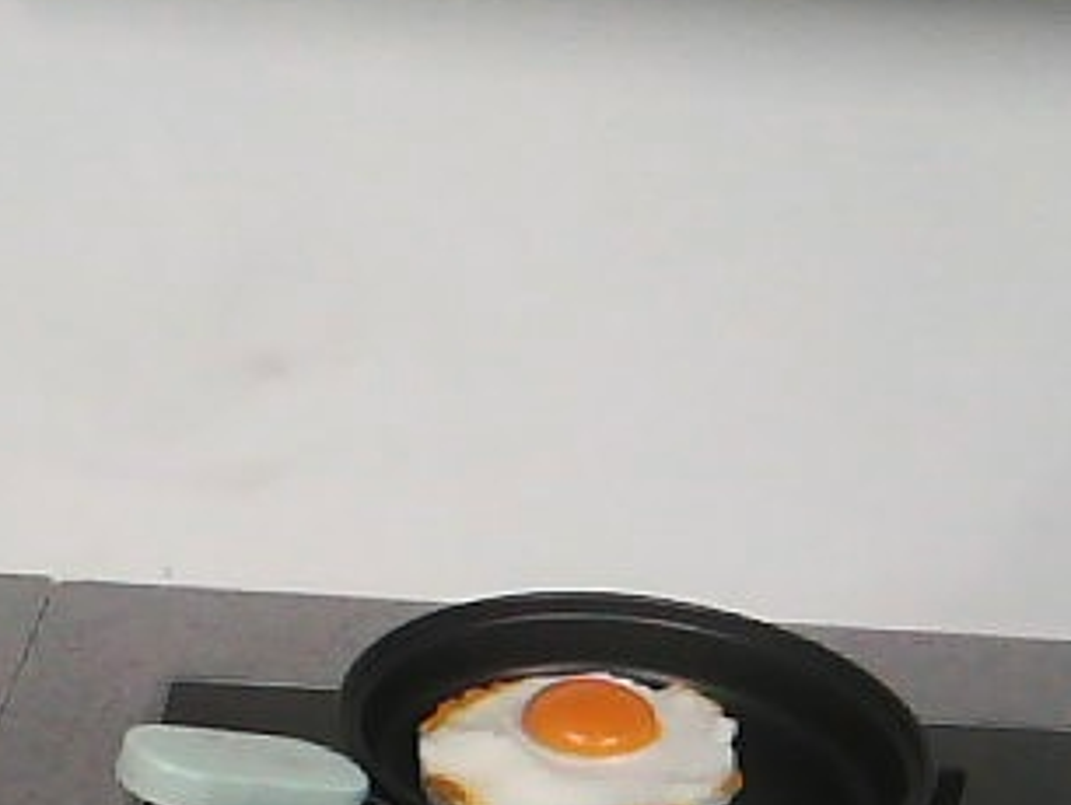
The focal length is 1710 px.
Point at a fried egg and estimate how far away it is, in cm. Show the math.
Location: (554, 757)
Edge pixels: (421, 761), (733, 761)
Size in pixels = 733 - 421 = 312 px
Actual size ≈ 9.1 cm
Depth = focal length · actual size / size in pixels = 1710 · 9.1 / 312 = 49.9 cm
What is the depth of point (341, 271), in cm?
71.1
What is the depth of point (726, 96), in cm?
68.4
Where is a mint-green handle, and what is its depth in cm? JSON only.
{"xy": [187, 768], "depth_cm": 38.5}
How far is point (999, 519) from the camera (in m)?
0.77
